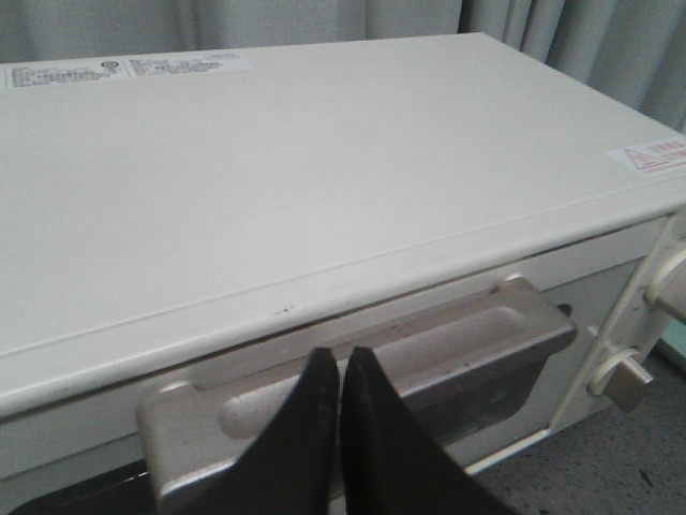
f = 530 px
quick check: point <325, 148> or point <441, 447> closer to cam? I'd say point <441, 447>.
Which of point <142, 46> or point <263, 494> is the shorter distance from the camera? point <263, 494>
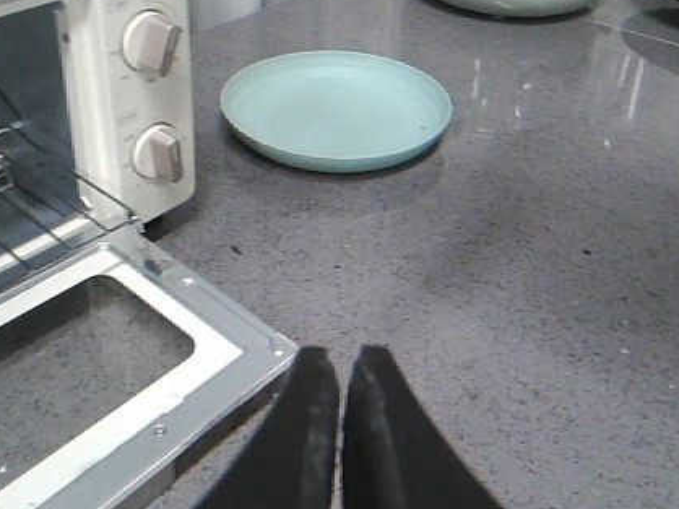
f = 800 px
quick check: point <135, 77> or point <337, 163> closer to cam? I'd say point <135, 77>.
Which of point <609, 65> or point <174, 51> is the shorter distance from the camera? point <174, 51>
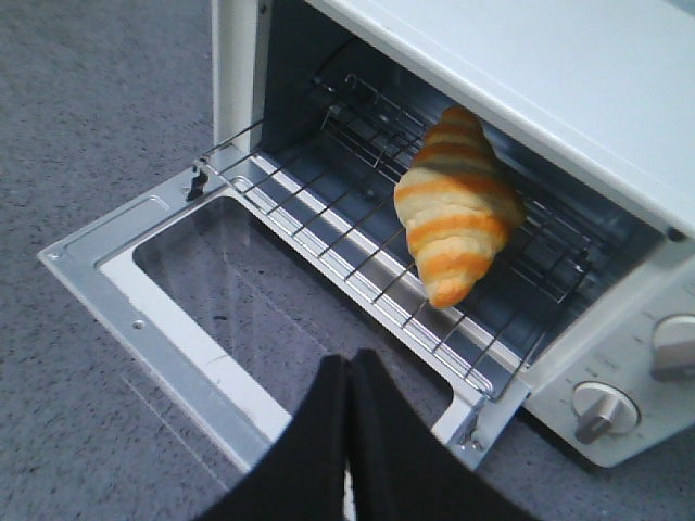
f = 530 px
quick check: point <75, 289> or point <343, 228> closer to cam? I'd say point <75, 289>.
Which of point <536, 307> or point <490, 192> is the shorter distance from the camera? point <490, 192>
